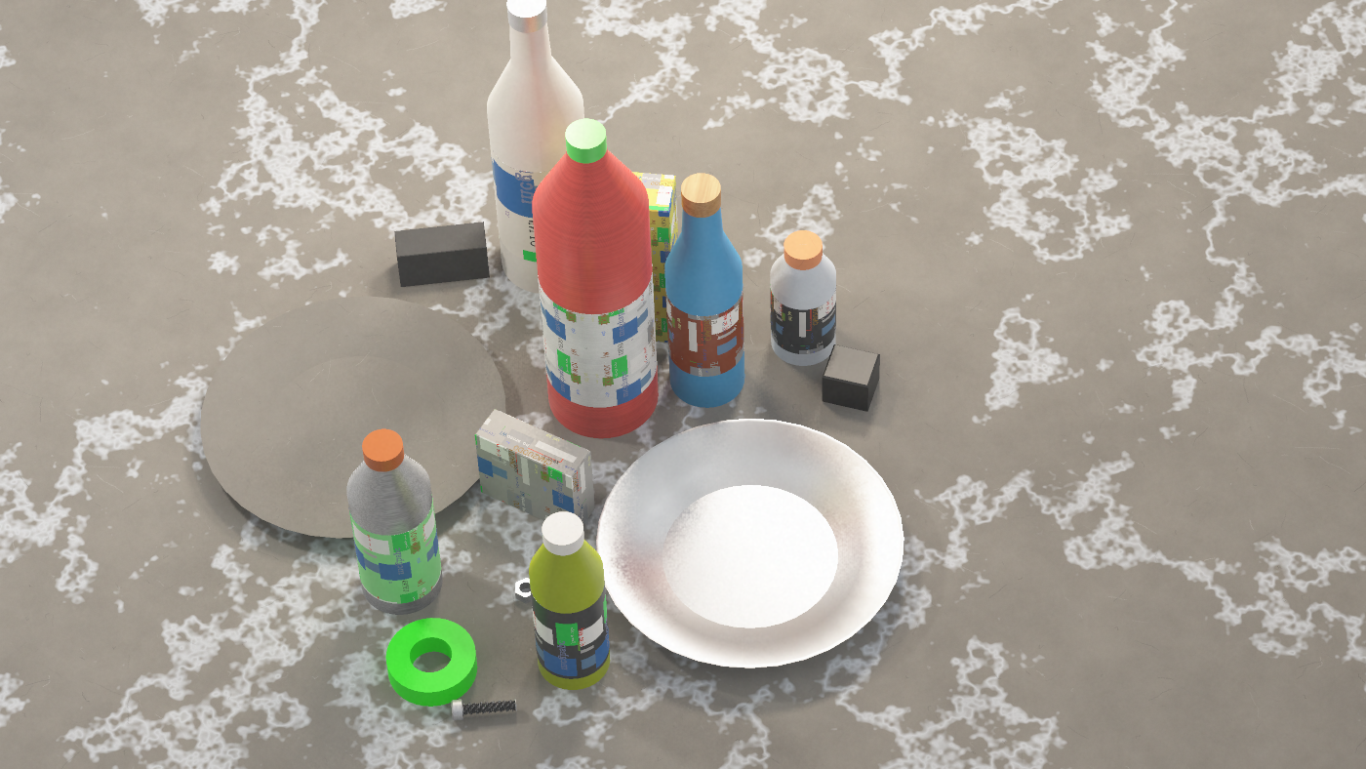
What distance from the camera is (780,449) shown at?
3.023 m

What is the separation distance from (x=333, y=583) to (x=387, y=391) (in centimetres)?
18.7

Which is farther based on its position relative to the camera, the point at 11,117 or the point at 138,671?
the point at 11,117

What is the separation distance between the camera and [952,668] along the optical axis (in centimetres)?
291.0

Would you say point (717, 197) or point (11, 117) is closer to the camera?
point (717, 197)

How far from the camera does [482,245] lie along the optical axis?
313.0 cm

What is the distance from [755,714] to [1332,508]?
1.592 ft

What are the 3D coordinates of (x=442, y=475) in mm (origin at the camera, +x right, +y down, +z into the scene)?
(-188, 71, 3021)

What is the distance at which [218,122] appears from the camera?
3274 millimetres

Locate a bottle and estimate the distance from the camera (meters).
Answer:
[803, 302], 3.031 meters

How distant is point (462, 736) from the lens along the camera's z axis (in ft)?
9.461

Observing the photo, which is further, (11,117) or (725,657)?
(11,117)

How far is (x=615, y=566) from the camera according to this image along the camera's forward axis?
2953 millimetres

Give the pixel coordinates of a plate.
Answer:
(340, 392)

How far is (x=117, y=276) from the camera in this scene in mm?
3171

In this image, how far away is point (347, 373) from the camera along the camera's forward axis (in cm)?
309.7

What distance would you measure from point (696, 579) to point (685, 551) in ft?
0.089

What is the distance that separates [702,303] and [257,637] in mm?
426

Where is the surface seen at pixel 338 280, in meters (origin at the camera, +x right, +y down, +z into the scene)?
(-0.283, -0.085, 3.162)
